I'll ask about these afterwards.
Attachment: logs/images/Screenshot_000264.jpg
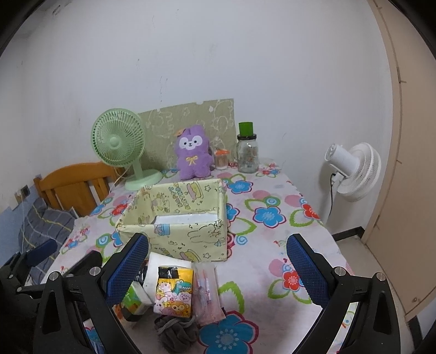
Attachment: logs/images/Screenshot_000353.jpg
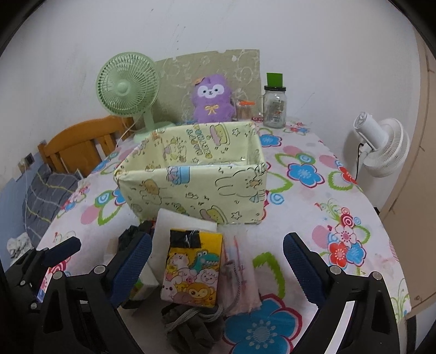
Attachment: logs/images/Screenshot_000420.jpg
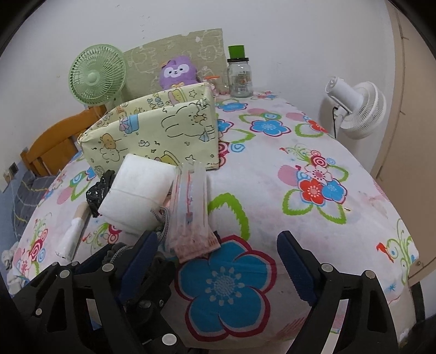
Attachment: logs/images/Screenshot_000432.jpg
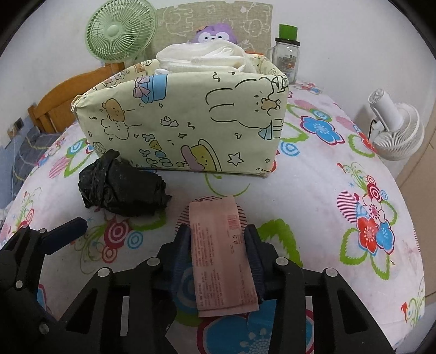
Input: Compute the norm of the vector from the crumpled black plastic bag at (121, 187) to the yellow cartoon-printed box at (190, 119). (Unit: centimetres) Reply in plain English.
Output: Measured point to point, the crumpled black plastic bag at (121, 187) and the yellow cartoon-printed box at (190, 119) are 7.9 cm apart.
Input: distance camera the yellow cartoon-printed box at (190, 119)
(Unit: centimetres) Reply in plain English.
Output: The distance between the lens and the yellow cartoon-printed box at (190, 119) is 12.1 cm.
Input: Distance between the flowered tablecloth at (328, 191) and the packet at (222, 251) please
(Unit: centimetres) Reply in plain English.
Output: A straight line from the flowered tablecloth at (328, 191) to the packet at (222, 251) would be 12.5 cm long.
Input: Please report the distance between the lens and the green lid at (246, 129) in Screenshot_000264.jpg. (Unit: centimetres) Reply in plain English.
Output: In camera coordinates, the green lid at (246, 129) in Screenshot_000264.jpg has a depth of 57.3 cm.
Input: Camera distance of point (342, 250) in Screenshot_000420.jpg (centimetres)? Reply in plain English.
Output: From the lens, point (342, 250) in Screenshot_000420.jpg is about 11.5 cm away.
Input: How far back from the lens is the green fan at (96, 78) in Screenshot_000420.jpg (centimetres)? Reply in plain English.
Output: From where the picture was taken, the green fan at (96, 78) in Screenshot_000420.jpg is about 34.6 cm away.
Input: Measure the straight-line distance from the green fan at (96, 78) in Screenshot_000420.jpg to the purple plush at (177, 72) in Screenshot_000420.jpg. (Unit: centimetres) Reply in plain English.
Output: The real-world distance between the green fan at (96, 78) in Screenshot_000420.jpg and the purple plush at (177, 72) in Screenshot_000420.jpg is approximately 27.4 cm.
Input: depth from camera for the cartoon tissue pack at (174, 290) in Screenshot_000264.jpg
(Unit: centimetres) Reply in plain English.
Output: By my estimate, the cartoon tissue pack at (174, 290) in Screenshot_000264.jpg is 18.6 cm from the camera.
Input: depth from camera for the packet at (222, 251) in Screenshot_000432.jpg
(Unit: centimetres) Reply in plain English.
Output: In camera coordinates, the packet at (222, 251) in Screenshot_000432.jpg has a depth of 10.7 cm.
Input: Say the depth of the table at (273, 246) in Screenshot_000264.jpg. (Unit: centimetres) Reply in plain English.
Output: Measured from the camera, the table at (273, 246) in Screenshot_000264.jpg is 30.1 cm away.
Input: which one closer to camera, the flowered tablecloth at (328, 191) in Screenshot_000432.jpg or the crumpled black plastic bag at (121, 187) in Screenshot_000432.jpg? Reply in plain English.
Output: Between the flowered tablecloth at (328, 191) in Screenshot_000432.jpg and the crumpled black plastic bag at (121, 187) in Screenshot_000432.jpg, the lens is nearest to the crumpled black plastic bag.
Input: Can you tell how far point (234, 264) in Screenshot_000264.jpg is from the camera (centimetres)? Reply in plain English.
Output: Point (234, 264) in Screenshot_000264.jpg is at a depth of 27.5 cm.
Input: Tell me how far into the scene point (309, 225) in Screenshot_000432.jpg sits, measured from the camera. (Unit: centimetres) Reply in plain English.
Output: Point (309, 225) in Screenshot_000432.jpg has a depth from the camera of 12.5 cm.
